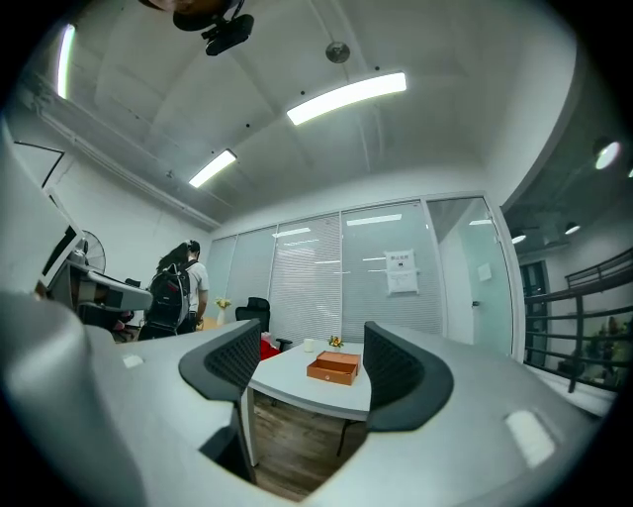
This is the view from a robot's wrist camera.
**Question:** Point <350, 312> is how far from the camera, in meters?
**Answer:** ~1.56 meters

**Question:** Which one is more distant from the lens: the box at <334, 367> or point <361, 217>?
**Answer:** point <361, 217>

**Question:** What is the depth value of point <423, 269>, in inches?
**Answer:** ~54 inches

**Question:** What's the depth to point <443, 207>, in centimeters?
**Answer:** ~159 centimeters

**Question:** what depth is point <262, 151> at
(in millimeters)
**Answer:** ~2350 millimeters

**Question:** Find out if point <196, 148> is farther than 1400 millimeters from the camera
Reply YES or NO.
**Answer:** YES

